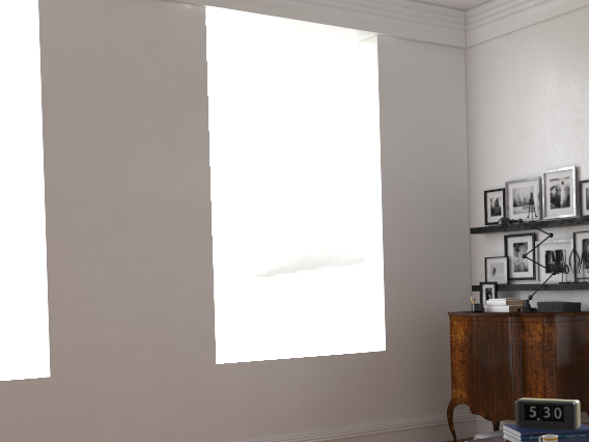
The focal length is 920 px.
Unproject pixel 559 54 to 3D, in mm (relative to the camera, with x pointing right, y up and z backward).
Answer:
(2209, 1386, -7662)

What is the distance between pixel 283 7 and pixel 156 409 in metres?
3.37

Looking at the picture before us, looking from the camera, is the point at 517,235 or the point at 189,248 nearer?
the point at 189,248

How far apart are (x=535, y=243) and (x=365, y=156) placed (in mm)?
1705

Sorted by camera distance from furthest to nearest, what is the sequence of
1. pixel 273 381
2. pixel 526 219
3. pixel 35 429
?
pixel 526 219 → pixel 273 381 → pixel 35 429

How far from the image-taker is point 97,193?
682 centimetres

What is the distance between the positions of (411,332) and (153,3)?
11.5 ft

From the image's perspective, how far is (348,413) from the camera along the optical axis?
7.76 m

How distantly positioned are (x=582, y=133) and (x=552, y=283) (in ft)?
4.09

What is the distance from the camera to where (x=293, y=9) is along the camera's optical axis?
7.72m

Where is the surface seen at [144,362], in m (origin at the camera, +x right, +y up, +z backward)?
(-1.11, -1.06, -6.89)

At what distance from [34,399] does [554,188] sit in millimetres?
4419

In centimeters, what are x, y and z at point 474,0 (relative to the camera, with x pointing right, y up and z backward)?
(163, 198, -838)

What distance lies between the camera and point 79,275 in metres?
6.70

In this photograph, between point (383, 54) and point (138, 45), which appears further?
point (383, 54)

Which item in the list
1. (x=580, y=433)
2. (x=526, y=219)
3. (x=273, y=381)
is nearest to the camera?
(x=580, y=433)

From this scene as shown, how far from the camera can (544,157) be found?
7772 mm

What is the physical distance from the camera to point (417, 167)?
8318mm

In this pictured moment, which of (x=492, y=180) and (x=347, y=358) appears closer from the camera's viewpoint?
(x=347, y=358)

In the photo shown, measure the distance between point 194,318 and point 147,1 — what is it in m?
2.40

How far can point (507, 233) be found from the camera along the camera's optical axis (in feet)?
26.7

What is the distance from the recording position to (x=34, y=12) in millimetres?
6797

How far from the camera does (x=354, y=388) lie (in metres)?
7.80
